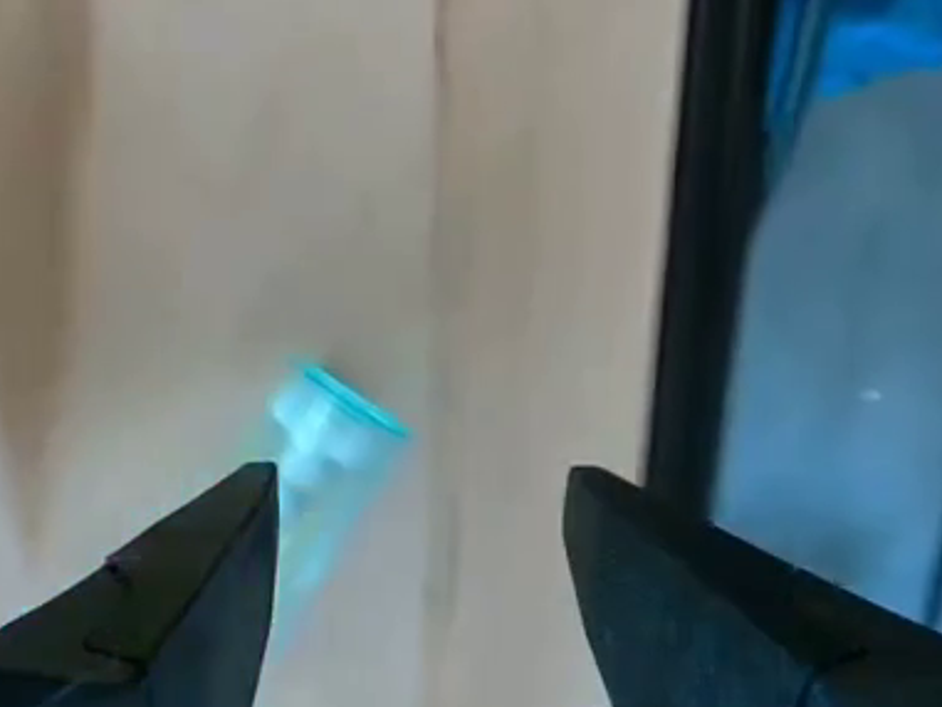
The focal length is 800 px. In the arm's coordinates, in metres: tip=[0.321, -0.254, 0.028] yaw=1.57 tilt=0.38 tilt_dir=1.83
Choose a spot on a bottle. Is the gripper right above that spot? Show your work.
Bottle: pixel (320, 448)
Where the gripper would land: (344, 421)
Error right in the image: about -0.004 m
Error up in the image: about -0.004 m
Image right, in the arm's axes = (cos(yaw), sin(yaw)) = (cos(1.57), sin(1.57)) = (0.001, 1.000)
Image up, in the arm's axes = (-sin(yaw), cos(yaw)) = (-1.000, 0.001)
Move = error right * image right + error up * image up = -0.004 * (0.001, 1.000) + (-0.004) * (-1.000, 0.001) = (0.004, -0.004) m
Target = tip + move = (0.321, -0.254) + (0.004, -0.004) = (0.325, -0.258) m
Length of the move = sqrt(0.004^2 + (-0.004)^2) = 0.006 m
Lined up (within 0.02 m)? 0.006 < 0.02, so yes
